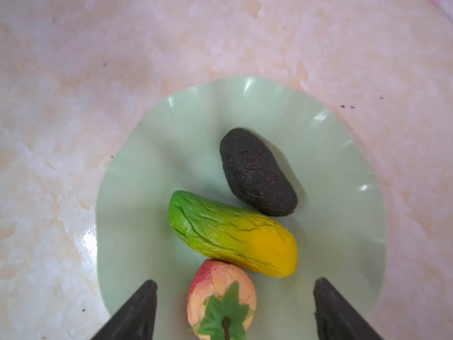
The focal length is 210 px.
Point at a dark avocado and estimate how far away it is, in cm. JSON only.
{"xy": [258, 182], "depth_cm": 18.9}
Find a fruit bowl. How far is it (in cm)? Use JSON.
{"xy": [167, 159], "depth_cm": 19.8}
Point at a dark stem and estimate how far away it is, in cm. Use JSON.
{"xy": [227, 320], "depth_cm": 13.8}
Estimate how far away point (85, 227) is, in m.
0.218
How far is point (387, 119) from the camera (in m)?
0.259
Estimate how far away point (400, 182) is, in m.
0.241
